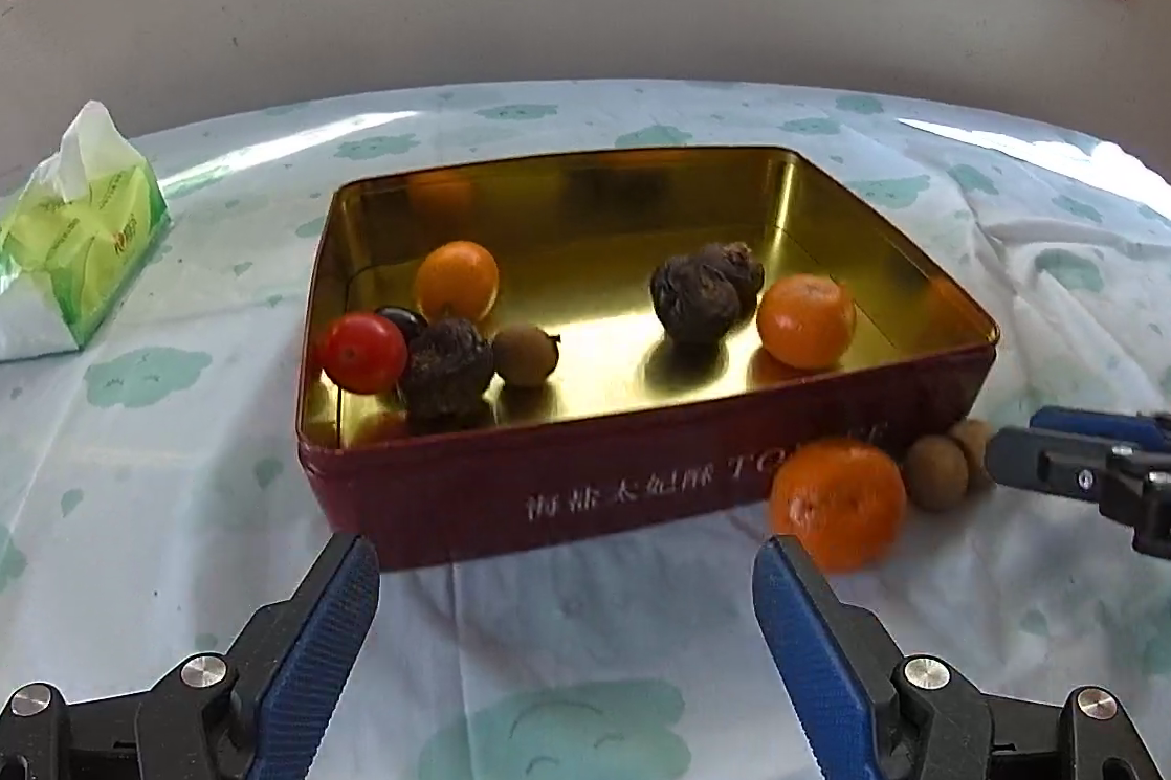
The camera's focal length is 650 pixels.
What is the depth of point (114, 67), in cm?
57.9
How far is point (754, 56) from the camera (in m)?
0.656
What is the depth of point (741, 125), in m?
0.487
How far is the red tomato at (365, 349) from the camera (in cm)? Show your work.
Actual span ≈ 2.7 cm
Opposite edges: (346, 388), (381, 317)
Apparent span = √((381 - 346)² + (388 - 317)²) = 79 px
Distance from the camera = focal length × actual span / apparent span = 650 × 2.7 / 79 = 22.2 cm
